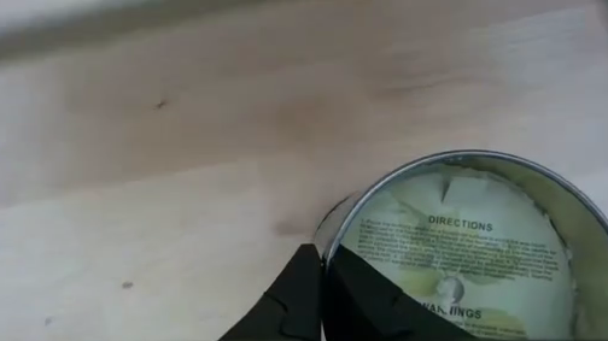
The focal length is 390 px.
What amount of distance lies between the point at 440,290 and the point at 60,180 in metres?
0.208

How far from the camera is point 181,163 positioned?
0.217 m

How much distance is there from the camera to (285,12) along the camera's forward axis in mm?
232

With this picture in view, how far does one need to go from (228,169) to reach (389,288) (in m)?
0.154

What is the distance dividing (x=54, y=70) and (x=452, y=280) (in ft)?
0.788

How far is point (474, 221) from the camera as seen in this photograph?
0.381 feet

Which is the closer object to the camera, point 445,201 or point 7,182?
point 445,201

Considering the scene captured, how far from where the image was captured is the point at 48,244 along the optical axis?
0.208m

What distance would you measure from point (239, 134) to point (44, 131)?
0.380ft

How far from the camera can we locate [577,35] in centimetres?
23.2

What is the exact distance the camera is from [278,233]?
8.30 inches

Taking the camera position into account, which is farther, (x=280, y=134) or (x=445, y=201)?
(x=280, y=134)

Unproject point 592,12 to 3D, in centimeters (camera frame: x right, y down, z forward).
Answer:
(16.3, -8.9, 23.4)

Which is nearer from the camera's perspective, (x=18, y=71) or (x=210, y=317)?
(x=210, y=317)

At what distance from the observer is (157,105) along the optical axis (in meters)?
0.222

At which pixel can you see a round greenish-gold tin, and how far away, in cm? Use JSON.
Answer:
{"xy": [469, 258], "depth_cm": 11.4}

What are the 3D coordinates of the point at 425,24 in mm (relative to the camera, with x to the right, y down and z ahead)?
(69, -83, 232)

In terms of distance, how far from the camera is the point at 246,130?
22.0 centimetres
